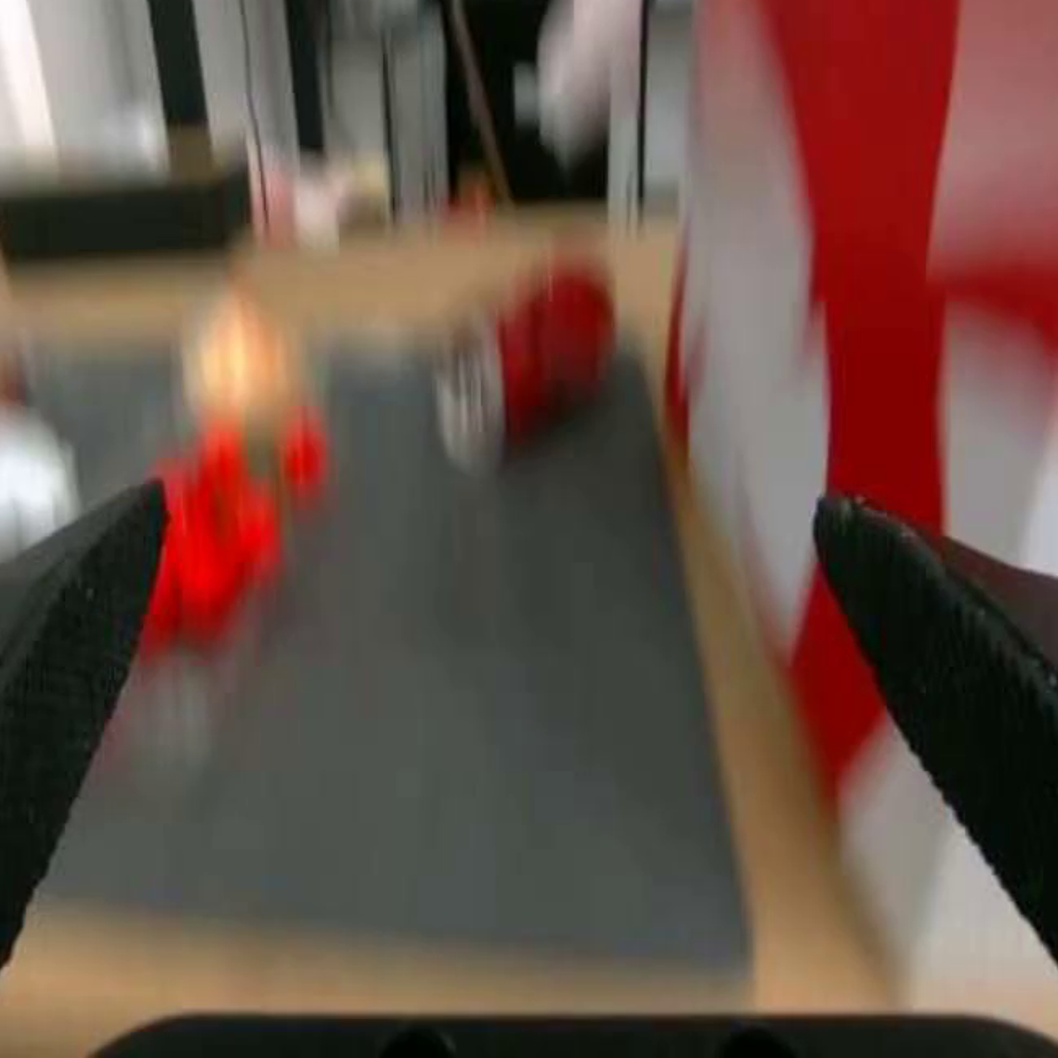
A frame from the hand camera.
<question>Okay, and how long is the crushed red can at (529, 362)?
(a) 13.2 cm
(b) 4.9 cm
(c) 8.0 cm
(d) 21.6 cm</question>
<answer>(a)</answer>
